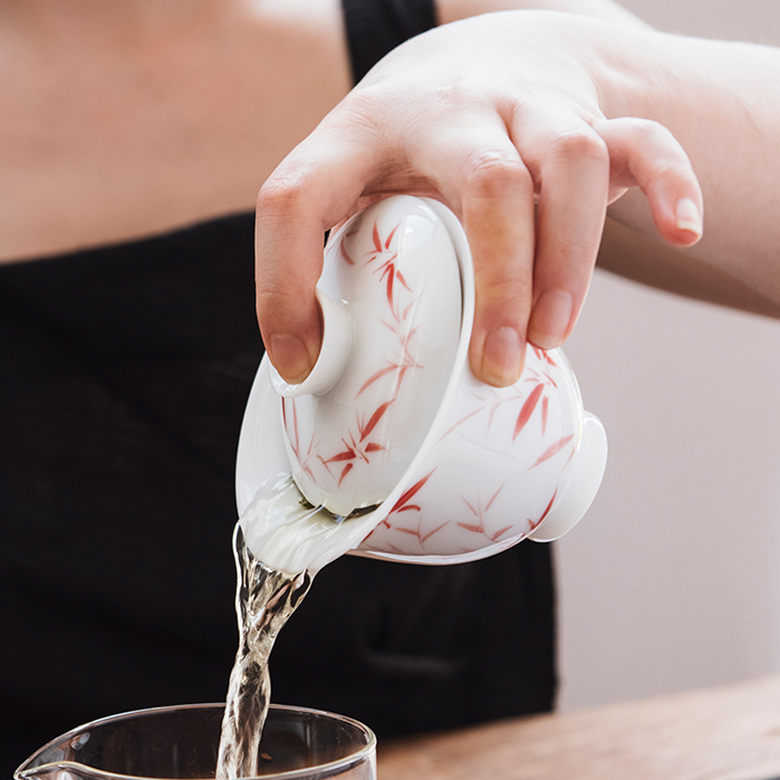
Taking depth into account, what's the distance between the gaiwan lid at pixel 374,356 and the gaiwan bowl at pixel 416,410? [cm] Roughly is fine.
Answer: 2cm
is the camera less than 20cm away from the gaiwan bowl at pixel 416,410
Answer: nope
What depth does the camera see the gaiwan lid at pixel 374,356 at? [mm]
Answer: 358mm
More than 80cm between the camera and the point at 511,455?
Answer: nope
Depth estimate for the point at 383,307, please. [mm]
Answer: 359mm
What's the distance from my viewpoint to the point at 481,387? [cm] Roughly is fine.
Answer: 36cm
